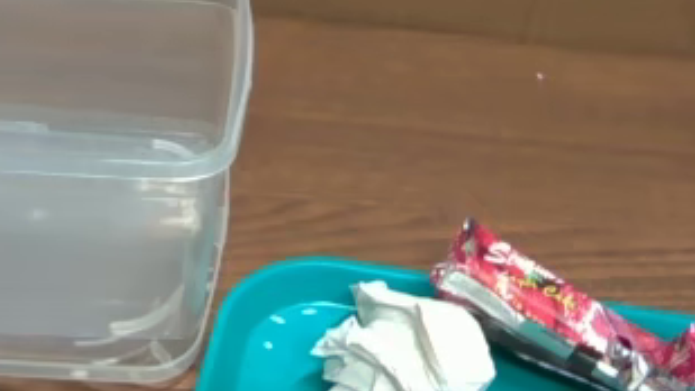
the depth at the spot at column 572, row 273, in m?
I'd say 0.388 m.
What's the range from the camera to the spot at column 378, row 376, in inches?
10.9 in from the camera.
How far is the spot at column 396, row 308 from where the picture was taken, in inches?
Around 11.7 in.
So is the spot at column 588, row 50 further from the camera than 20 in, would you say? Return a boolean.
True
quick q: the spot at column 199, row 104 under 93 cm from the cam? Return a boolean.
True
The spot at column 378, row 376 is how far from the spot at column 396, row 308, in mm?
31 mm
